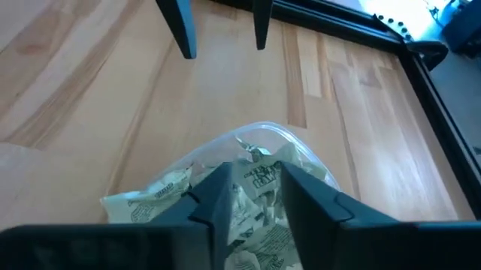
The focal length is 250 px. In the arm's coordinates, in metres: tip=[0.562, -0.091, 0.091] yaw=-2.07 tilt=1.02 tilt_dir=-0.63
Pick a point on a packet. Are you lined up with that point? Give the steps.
Packet: at (259, 176)
Where the gripper would land if lowered straight down: (239, 212)
Gap right in the picture ≈ 0.012 m
Gap up in the picture ≈ 0.024 m
Picture right, in the arm's axes = (cos(yaw), sin(yaw)) = (cos(-2.07), sin(-2.07)) = (-0.479, -0.878)
Picture up, in the arm's axes = (-sin(yaw), cos(yaw)) = (0.878, -0.479)
Move = gap right * picture right + gap up * picture up = 0.012 * (-0.479, -0.878) + 0.024 * (0.878, -0.479) = (0.015, -0.022) m
Goal = tip + move = (0.562, -0.091) + (0.015, -0.022) = (0.577, -0.113) m
Distance to move = sqrt(0.015^2 + (-0.022)^2) = 0.027 m
Lined up (within 0.02 m)? 0.027 >= 0.02, so no
